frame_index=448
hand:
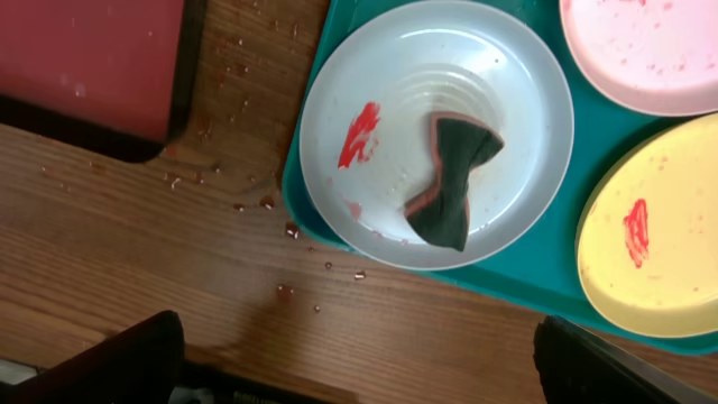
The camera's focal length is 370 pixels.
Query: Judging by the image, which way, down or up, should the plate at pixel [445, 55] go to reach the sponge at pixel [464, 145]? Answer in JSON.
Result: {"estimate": "down"}
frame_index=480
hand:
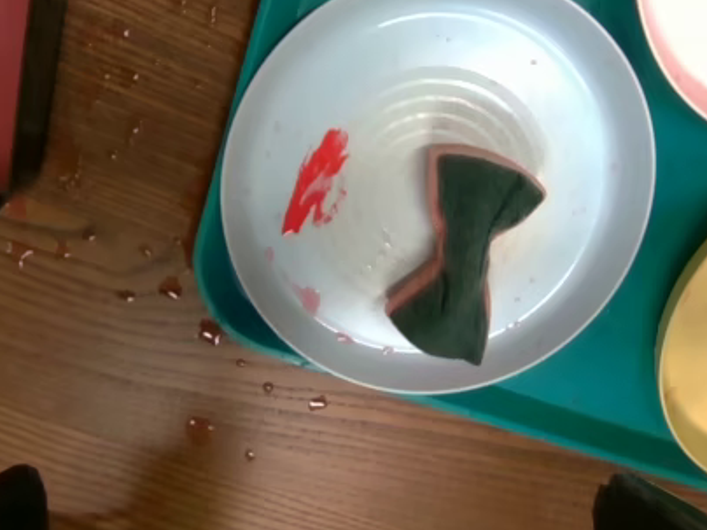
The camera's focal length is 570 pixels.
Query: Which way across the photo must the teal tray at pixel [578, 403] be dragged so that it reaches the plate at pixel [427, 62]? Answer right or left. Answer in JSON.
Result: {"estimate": "left"}
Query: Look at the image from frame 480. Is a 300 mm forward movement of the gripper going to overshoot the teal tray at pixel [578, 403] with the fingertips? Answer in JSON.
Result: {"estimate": true}
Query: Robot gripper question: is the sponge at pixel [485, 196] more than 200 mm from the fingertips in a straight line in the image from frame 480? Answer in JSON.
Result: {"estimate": false}
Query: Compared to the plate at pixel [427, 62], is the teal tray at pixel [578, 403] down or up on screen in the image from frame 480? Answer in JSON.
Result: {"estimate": "down"}
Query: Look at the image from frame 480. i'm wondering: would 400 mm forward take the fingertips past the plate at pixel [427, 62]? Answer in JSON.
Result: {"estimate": true}
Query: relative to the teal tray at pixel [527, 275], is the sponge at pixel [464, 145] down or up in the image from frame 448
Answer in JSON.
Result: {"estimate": "up"}
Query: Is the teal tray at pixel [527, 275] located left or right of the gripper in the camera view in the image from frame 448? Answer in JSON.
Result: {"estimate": "right"}
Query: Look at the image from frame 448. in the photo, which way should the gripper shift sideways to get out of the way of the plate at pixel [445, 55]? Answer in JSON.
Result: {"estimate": "left"}
